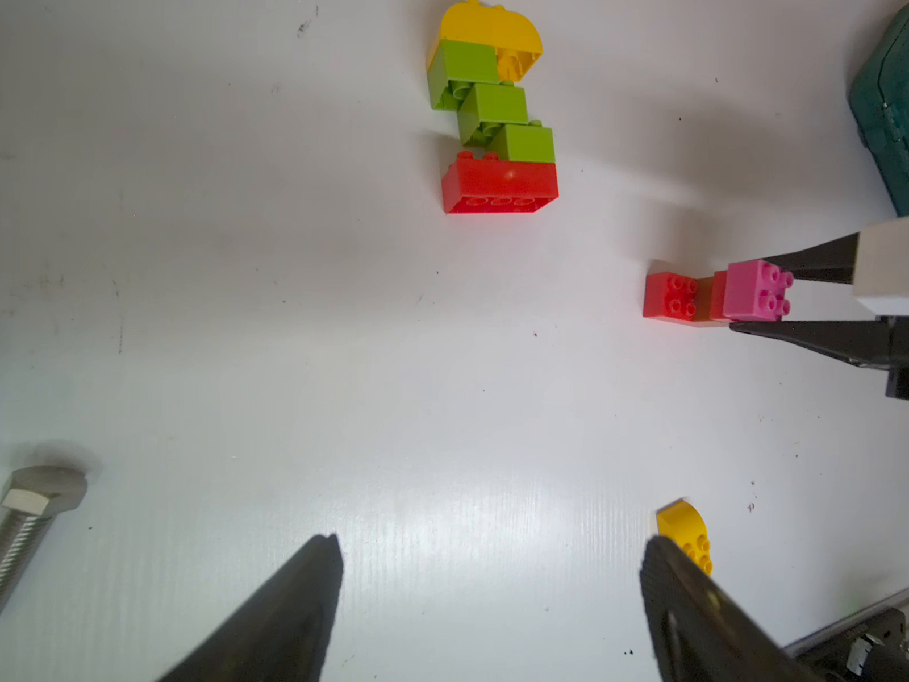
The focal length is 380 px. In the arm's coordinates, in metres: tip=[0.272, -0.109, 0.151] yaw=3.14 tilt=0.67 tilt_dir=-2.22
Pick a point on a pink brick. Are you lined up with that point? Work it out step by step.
Pink brick: pixel (756, 290)
Where the gripper would land if it went straight down: (388, 444)
Error right in the picture ≈ 0.220 m
Error up in the picture ≈ 0.086 m
Picture right, in the arm's axes = (cos(yaw), sin(yaw)) = (cos(3.14), sin(3.14)) = (-1.000, 0.002)
Picture up, in the arm's axes = (-sin(yaw), cos(yaw)) = (-0.002, -1.000)
Move = error right × picture right + error up × picture up = 0.220 × (-1.000, 0.002) + 0.086 × (-0.002, -1.000) = (-0.220, -0.086) m
Goal = tip + move = (0.272, -0.109) + (-0.220, -0.086) = (0.052, -0.195) m
Length of the move = √((-0.220)² + (-0.086)²) = 0.236 m
Lined up (within 0.02 m)? 0.236 ≥ 0.02, so no
